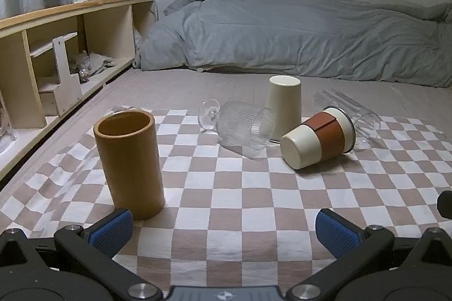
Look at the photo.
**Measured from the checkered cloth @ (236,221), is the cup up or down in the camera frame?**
Up

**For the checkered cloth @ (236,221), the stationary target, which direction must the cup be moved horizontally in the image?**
Right

